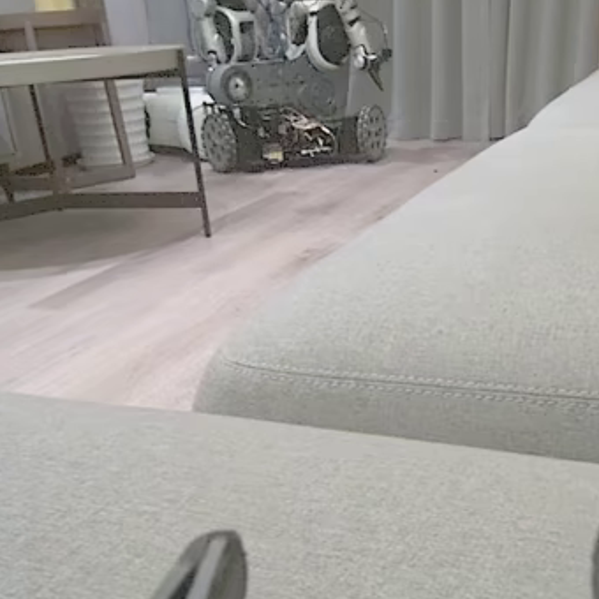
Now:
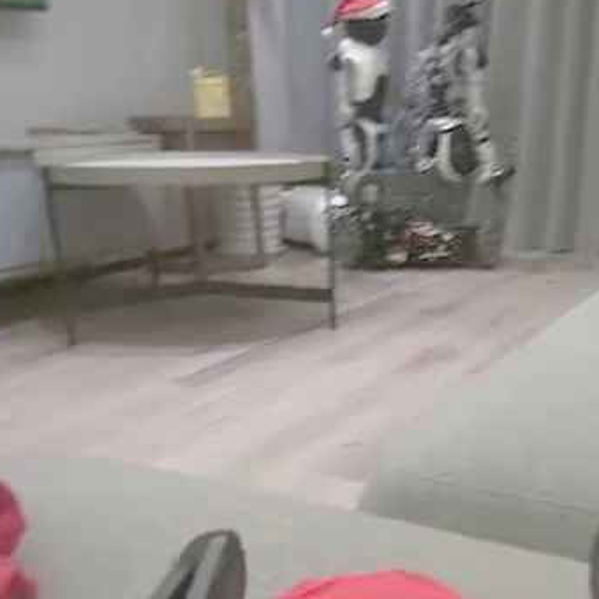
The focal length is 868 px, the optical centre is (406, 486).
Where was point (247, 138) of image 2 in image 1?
[95, 33]
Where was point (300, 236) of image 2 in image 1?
[168, 141]
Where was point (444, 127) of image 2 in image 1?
[311, 9]
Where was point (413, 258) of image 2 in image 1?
[291, 155]
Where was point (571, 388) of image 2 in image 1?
[423, 257]
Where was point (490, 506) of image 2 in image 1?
[332, 392]
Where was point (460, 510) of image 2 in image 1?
[299, 400]
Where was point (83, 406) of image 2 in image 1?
out of view
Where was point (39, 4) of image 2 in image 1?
out of view
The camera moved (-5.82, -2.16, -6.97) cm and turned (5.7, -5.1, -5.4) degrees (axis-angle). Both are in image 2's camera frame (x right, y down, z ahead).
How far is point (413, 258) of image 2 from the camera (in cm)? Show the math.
Same point in image 1: (291, 155)
Lens distortion: small
With the camera's turn undone = (291, 155) rotated by (-5.7, 5.1, 5.4) degrees = (398, 247)
Disparity in x = 398 - 413 = -15 px
Pixels from centre = 398 - 406 = -8 px
Depth = (focal length * move right - pixels from centre * move ahead) / disparity = (868 * (-5.82) - (-8) * (-6.97)) / (-15) = (-5051.76 - 55.76) / (-15) = -5107.52 / (-15) = 340.5 cm
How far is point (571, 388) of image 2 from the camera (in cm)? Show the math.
Same point in image 1: (423, 257)
Lens distortion: small
With the camera's turn undone = (423, 257) rotated by (-5.7, 5.1, 5.4) degrees = (517, 352)
Disparity in x = 517 - 571 = -54 px
Pixels from centre = 517 - 406 = 111 px
Depth = (focal length * move right - pixels from centre * move ahead) / disparity = (868 * (-5.82) - 111 * (-6.97)) / (-54) = (-5051.76 - (-773.67)) / (-54) = -4278.09 / (-54) = 79.2 cm
